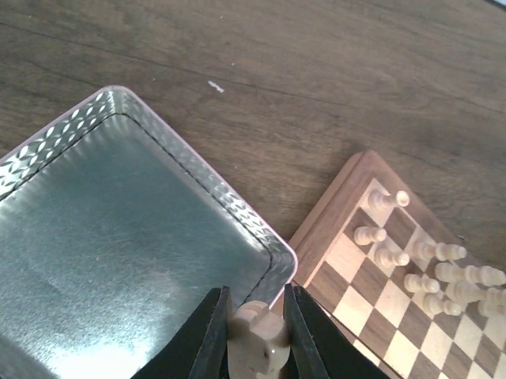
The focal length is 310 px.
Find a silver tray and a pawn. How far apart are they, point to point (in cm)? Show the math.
Silver tray: pixel (122, 227), depth ~ 22.1 cm
Pawn: pixel (364, 234), depth ~ 25.6 cm
Gap across the image ~ 18.6 cm
Depth gap = 25.6 - 22.1 = 3.5 cm
Distance = sqrt(gap across the image**2 + depth gap**2) = sqrt(18.6**2 + 3.5**2) = 18.9 cm
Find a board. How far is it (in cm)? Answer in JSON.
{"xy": [412, 343], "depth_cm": 26.7}
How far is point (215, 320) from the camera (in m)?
0.07
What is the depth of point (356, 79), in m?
0.33
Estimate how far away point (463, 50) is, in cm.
40.5
